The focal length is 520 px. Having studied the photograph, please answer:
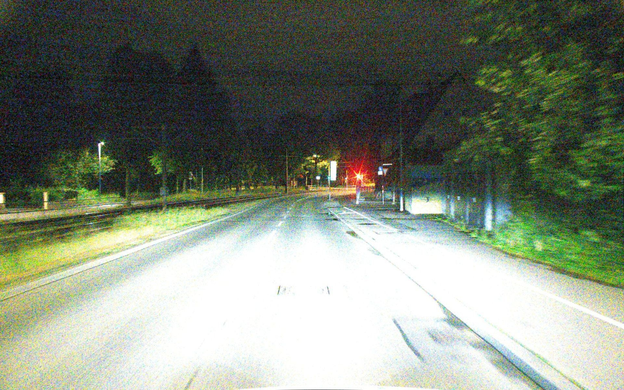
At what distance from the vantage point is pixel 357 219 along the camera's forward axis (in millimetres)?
23630

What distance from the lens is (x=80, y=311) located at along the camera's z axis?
6421mm

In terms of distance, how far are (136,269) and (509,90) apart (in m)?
8.29

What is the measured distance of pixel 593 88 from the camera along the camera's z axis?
11673 millimetres

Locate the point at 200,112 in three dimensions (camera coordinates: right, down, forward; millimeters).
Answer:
(-14097, -9041, 63101)

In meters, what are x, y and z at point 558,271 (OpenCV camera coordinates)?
(3.91, 1.24, 8.51)

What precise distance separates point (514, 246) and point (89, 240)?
31.3 ft

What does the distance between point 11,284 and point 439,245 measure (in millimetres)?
9150

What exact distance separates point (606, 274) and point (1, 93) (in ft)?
80.3

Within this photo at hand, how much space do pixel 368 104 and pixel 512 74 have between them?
2533 inches

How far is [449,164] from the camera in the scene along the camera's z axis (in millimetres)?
27063

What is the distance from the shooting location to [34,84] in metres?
60.6

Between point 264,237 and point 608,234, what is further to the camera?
point 264,237

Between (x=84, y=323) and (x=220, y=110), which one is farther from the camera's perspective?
(x=220, y=110)

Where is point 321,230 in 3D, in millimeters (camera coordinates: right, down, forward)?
(166, 1319, 18743)

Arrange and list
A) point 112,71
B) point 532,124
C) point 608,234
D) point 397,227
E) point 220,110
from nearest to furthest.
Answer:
point 608,234, point 532,124, point 397,227, point 112,71, point 220,110

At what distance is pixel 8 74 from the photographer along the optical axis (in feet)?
70.3

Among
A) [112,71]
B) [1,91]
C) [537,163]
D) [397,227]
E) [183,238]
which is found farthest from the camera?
[112,71]

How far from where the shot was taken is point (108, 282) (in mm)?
8336

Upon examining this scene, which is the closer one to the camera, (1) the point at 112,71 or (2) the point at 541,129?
(2) the point at 541,129

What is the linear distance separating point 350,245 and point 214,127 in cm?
5160

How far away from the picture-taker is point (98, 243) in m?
12.2

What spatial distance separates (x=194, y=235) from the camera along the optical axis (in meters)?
16.2
